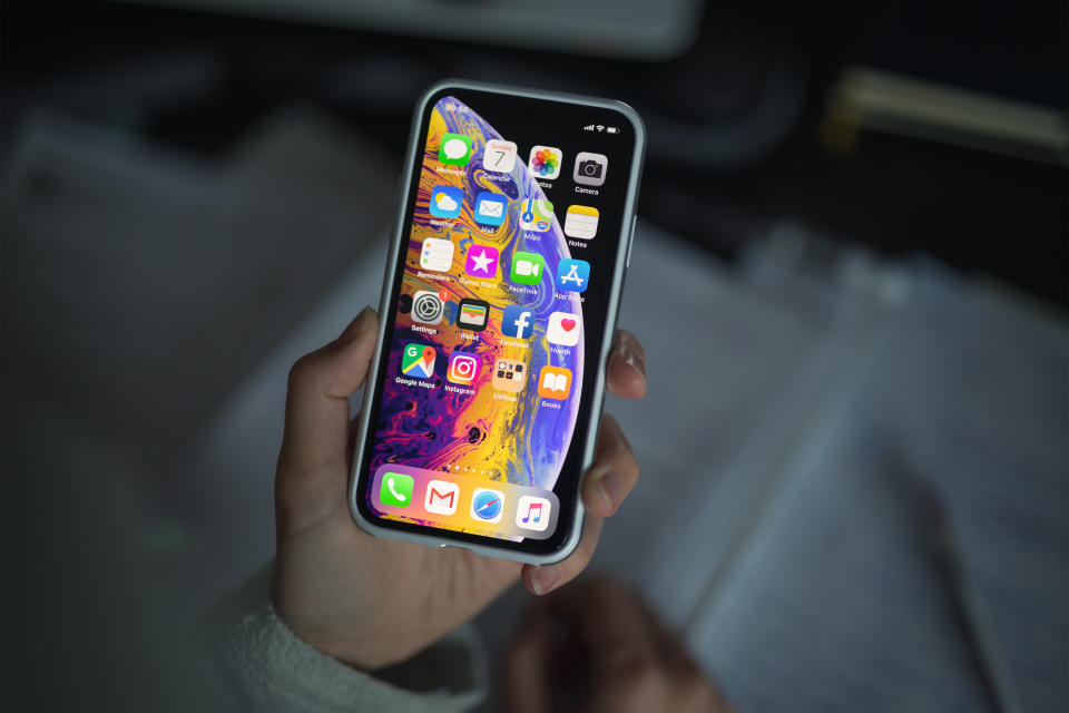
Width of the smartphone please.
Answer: 2.8 inches.
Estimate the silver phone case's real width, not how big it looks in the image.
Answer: 2.8 inches.
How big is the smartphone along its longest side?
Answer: 5.7 inches.
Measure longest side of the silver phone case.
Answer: 5.6 inches.
